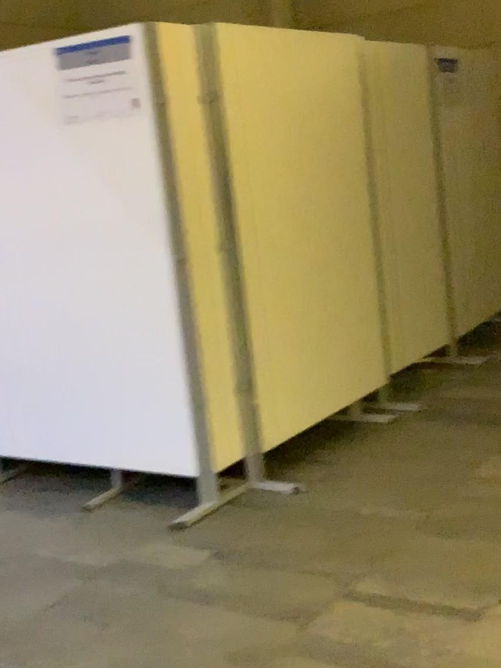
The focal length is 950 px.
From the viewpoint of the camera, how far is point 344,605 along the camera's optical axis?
9.51 feet

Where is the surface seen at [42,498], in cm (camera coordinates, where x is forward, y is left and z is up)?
(414, 90, -71)

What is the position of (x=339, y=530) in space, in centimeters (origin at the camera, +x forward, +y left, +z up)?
(348, -33, -72)

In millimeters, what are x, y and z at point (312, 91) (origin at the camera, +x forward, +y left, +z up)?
(4461, -297, 1157)

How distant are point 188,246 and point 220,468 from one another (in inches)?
36.9

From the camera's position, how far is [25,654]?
2.84 meters

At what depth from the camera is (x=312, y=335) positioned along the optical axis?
451 cm

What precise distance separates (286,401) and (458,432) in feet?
2.74

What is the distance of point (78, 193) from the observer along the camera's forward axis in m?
3.80

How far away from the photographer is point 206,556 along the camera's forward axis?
11.1 feet

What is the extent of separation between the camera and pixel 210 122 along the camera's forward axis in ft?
12.7

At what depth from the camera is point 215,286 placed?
3.92 meters

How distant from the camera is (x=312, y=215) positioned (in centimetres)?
449

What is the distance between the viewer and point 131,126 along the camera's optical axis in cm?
360

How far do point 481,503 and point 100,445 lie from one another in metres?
1.59
